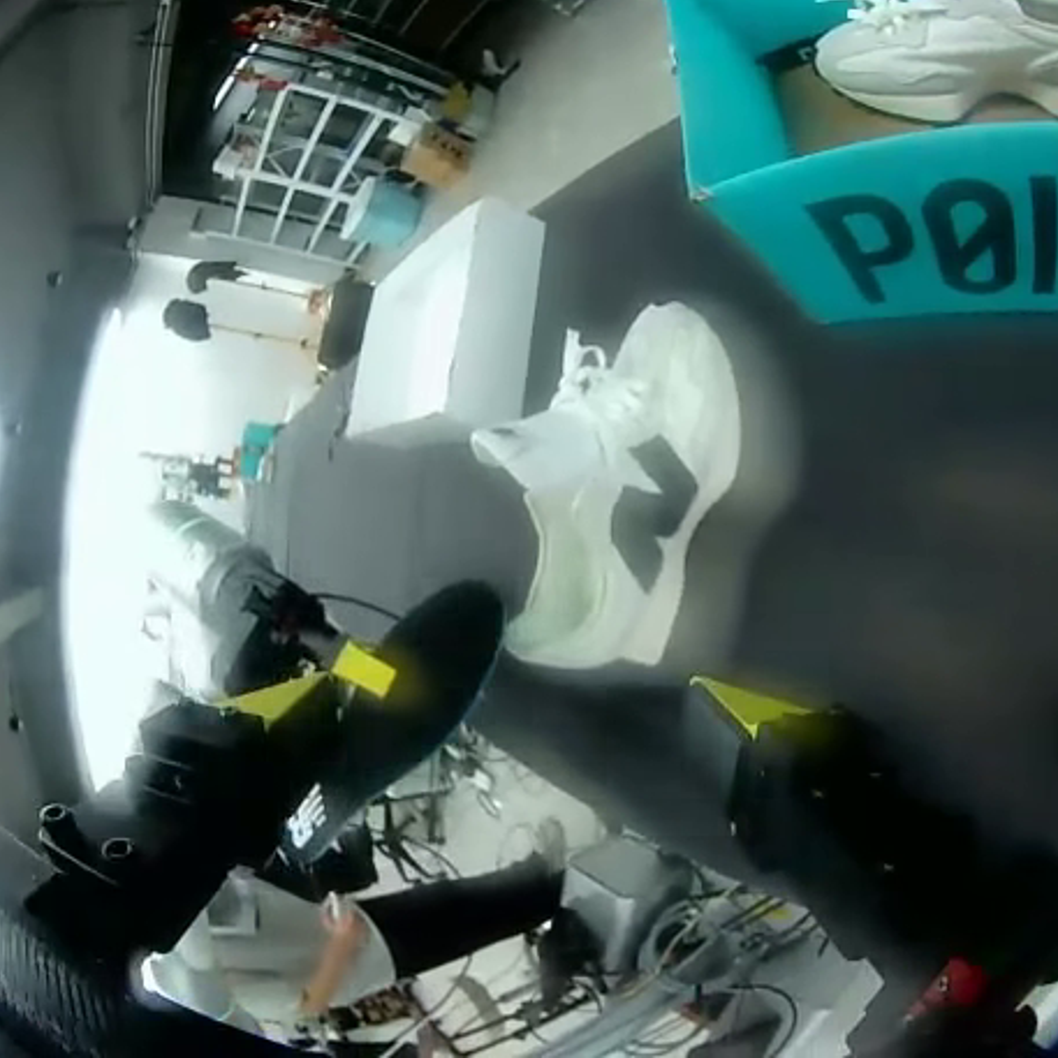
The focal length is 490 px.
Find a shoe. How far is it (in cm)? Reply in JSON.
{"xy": [628, 461], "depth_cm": 31.5}
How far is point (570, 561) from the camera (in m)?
0.364
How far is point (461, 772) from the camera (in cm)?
193.8
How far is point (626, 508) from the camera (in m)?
0.316
